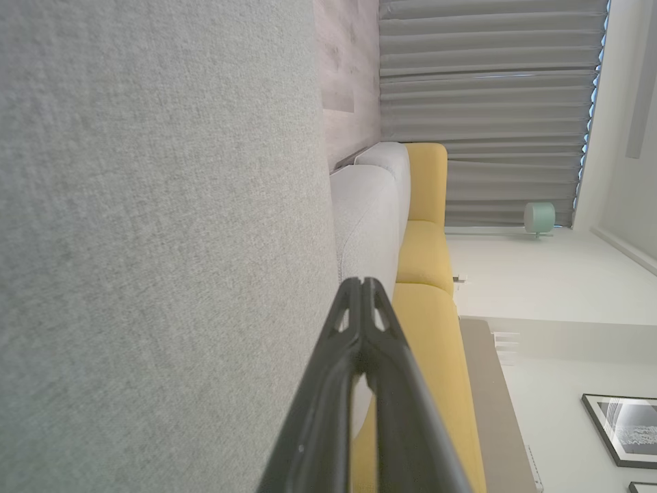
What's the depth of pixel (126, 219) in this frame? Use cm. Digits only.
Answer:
13.1
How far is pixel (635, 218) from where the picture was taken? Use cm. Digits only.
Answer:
269.4
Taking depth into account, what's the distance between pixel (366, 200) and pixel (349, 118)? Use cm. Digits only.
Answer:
129.8
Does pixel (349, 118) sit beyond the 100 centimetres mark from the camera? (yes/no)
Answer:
yes
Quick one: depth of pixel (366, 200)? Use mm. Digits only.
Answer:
997
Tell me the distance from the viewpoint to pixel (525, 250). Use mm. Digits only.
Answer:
2876
